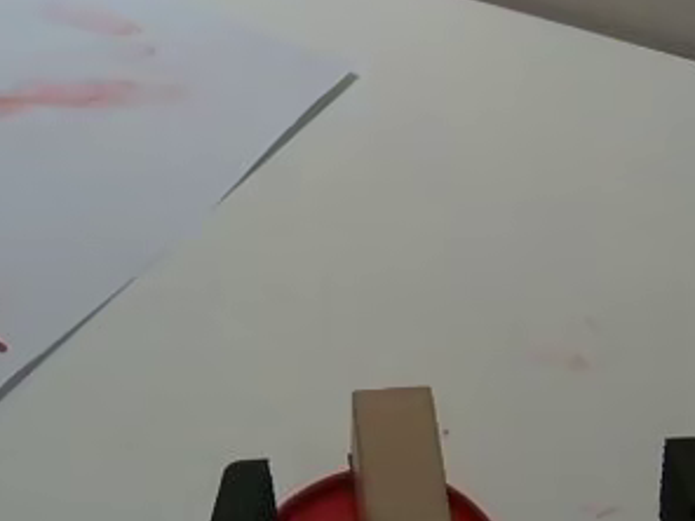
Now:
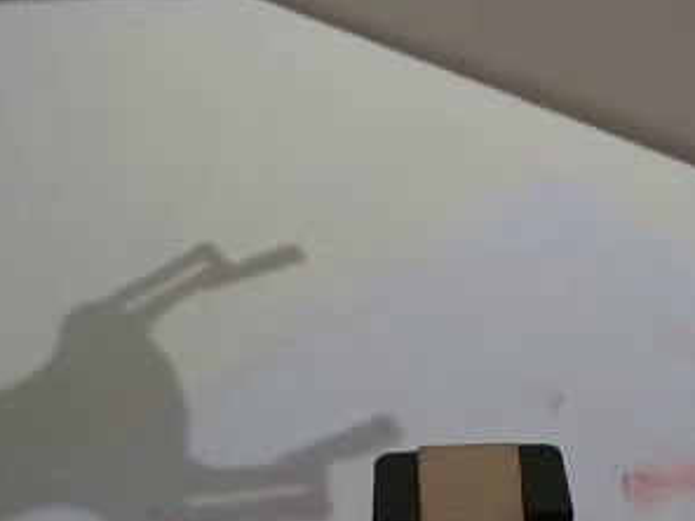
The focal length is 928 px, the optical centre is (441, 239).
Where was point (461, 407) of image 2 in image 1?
out of view
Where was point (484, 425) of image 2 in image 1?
out of view
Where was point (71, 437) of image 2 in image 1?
out of view
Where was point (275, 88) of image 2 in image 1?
out of view
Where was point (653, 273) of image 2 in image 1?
out of view
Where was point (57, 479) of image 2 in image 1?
out of view
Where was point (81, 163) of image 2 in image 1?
out of view
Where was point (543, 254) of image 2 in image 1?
out of view
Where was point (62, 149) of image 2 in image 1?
out of view
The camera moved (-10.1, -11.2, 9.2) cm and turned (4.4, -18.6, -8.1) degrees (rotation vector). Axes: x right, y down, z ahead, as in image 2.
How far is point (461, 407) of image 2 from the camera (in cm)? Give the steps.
Same point in image 1: out of view, so can't triangulate
Estimated depth ≈ 30.6 cm
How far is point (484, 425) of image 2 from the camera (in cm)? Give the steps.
Same point in image 1: out of view, so can't triangulate
Estimated depth ≈ 30.1 cm
